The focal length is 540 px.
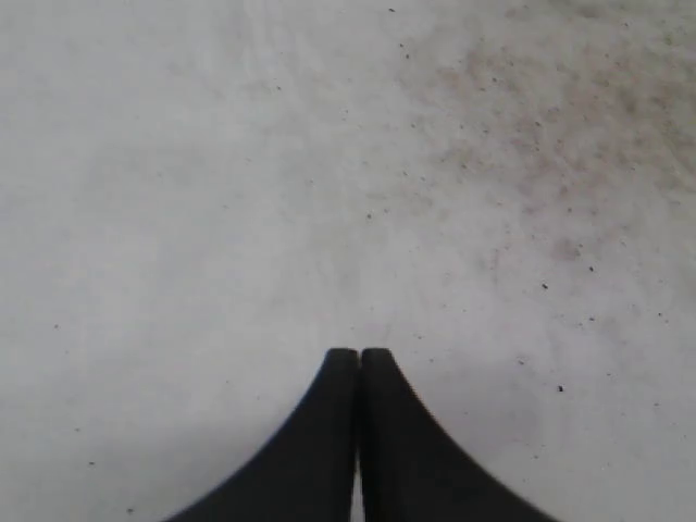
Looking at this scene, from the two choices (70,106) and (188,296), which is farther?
(70,106)

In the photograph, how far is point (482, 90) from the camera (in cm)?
25.4

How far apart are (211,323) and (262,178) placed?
59mm

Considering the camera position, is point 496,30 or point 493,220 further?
point 496,30

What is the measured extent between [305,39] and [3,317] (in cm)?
16.5

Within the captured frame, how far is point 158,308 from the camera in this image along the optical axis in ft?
0.54

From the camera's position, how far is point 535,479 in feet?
0.54

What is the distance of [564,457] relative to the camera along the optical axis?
169 millimetres

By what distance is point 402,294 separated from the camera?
18.7 centimetres

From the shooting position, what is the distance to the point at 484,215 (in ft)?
0.70

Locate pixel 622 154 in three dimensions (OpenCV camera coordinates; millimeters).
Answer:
(128, -39, 252)

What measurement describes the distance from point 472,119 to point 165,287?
152mm

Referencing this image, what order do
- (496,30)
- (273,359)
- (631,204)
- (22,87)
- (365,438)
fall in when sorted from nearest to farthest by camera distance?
(365,438)
(273,359)
(22,87)
(631,204)
(496,30)

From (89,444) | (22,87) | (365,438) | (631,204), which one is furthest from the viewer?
(631,204)

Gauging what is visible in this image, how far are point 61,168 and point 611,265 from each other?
0.678 feet

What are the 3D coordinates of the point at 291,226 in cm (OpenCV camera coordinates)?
(-2.0, -0.4, 19.0)

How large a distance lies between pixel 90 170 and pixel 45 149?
1.7cm

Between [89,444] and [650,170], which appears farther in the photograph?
[650,170]

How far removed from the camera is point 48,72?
0.20 metres

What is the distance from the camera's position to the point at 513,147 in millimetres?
239

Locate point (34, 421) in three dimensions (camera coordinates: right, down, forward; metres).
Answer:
(-0.082, 0.048, 0.141)

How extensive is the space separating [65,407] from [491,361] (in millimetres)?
128

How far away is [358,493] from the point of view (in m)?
0.15
